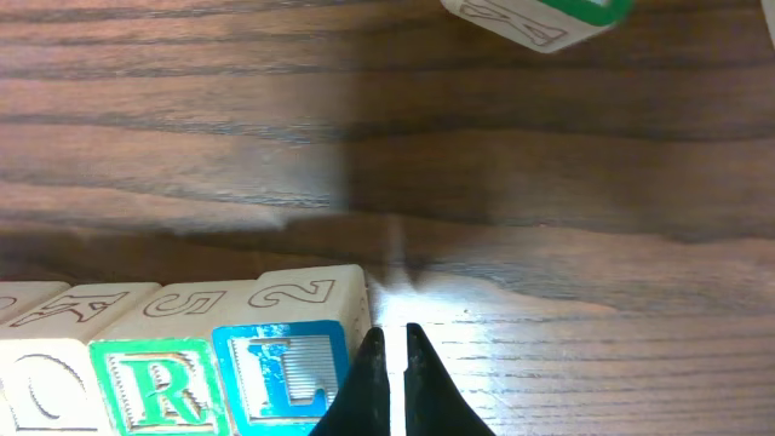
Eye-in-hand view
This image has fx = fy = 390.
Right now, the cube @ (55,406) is 8.1 cm from the gripper tips.
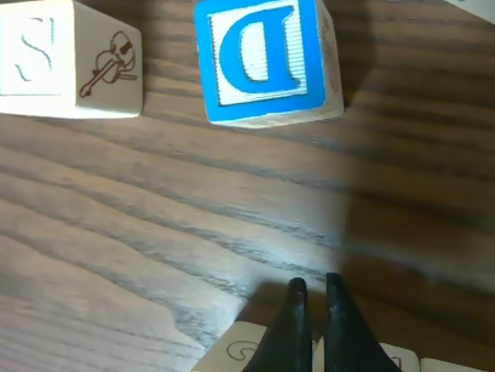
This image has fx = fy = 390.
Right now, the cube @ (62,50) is 9.3 cm from the gripper tips.
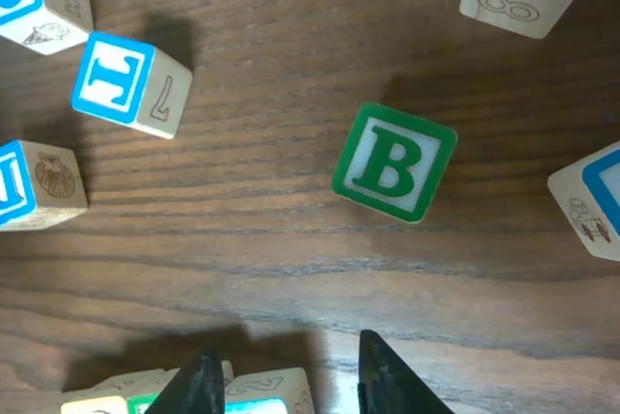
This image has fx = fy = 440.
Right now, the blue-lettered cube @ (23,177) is 13.6 cm from the gripper tips.
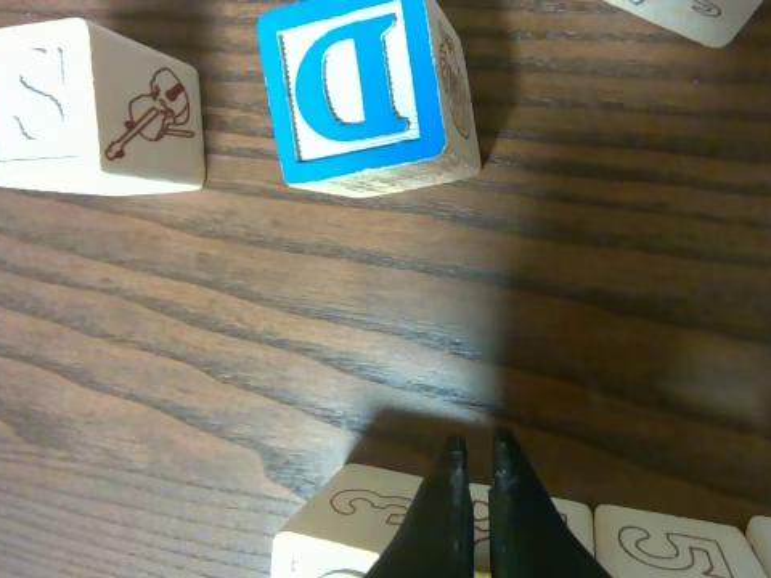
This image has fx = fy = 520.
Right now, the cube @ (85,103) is 10.0 cm from the gripper tips.
